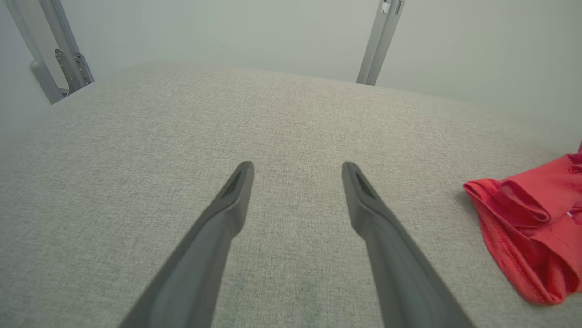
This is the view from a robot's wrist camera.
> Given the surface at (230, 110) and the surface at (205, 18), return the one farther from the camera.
the surface at (205, 18)
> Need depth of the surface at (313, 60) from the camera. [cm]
69.0 centimeters
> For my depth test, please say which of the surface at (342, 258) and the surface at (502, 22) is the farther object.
the surface at (502, 22)
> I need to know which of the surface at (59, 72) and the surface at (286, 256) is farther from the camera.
the surface at (59, 72)
